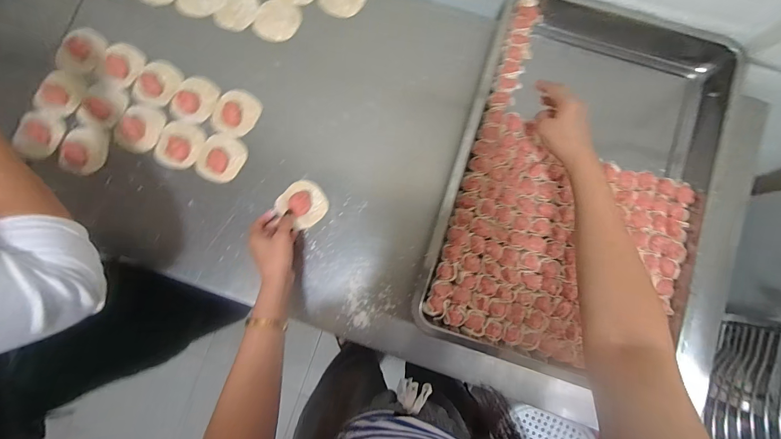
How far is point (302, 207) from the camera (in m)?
0.53
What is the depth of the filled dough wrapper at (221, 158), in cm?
56.5
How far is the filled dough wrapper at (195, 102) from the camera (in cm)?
58.1
